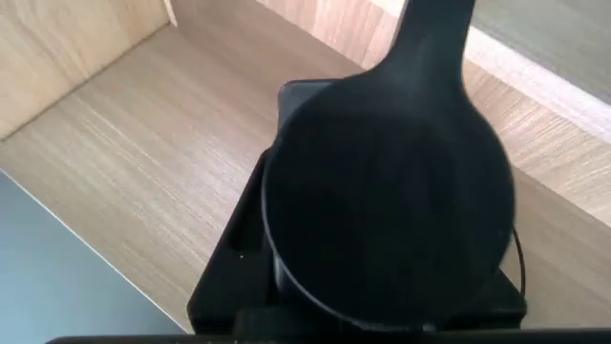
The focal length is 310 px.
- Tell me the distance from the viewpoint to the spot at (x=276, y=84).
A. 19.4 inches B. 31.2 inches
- A
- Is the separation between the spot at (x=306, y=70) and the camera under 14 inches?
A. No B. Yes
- A
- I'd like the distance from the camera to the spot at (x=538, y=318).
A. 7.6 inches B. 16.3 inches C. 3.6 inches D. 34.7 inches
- B
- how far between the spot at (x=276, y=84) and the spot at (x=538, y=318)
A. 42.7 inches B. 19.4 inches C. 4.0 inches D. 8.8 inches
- B
